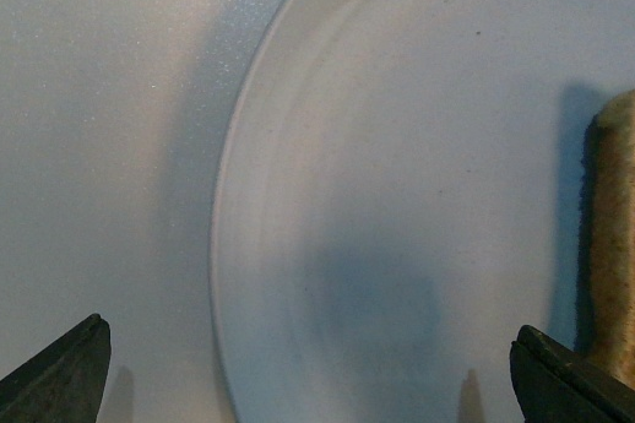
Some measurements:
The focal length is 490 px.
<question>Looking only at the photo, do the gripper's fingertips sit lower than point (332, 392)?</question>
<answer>no</answer>
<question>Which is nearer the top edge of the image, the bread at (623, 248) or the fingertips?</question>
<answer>the bread at (623, 248)</answer>
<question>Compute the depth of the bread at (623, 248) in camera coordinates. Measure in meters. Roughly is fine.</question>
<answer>0.11 metres</answer>
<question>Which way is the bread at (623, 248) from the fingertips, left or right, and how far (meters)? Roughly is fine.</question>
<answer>right by 0.08 metres</answer>
